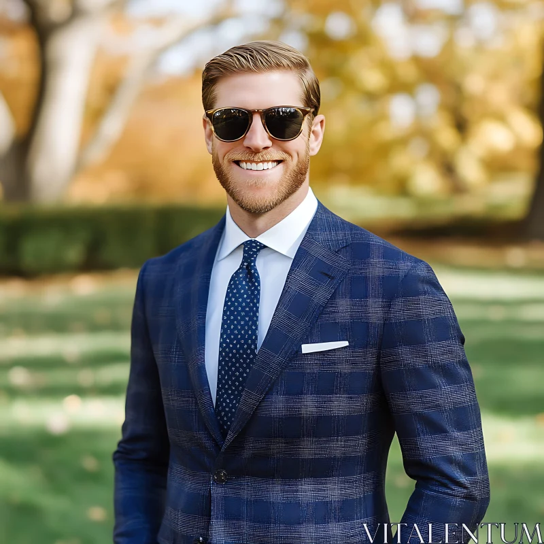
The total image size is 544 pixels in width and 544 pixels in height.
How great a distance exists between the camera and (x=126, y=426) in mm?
2402

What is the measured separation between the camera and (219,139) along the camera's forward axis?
2.19 meters

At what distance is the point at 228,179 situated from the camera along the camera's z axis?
2.19 metres

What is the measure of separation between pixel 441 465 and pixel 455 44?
71.4 feet

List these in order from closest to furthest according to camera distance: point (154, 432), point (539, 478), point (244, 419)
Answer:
point (244, 419), point (154, 432), point (539, 478)

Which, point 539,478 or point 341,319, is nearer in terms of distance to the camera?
point 341,319

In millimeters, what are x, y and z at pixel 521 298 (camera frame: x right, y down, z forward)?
(3590, 376, 10914)

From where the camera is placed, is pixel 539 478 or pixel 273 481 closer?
pixel 273 481

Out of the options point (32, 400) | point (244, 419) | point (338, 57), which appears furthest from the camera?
point (338, 57)

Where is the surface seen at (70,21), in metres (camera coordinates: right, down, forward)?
(-4.50, -5.59, 16.95)

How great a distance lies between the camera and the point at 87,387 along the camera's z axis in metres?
7.09

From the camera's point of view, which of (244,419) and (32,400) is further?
(32,400)

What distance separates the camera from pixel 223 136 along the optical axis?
85.5 inches

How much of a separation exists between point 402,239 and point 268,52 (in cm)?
1605

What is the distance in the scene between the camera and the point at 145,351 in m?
2.38

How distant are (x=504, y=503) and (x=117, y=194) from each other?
20.9 m

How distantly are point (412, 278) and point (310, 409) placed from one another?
45 cm

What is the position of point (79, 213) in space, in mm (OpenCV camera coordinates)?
(-3564, -1079, 14094)

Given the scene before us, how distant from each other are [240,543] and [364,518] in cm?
35

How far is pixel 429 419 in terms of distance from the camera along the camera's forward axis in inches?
78.2

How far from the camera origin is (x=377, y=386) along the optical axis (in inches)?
81.6

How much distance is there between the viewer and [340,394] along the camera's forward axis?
2.04 metres

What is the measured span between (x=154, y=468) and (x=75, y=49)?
16268 millimetres
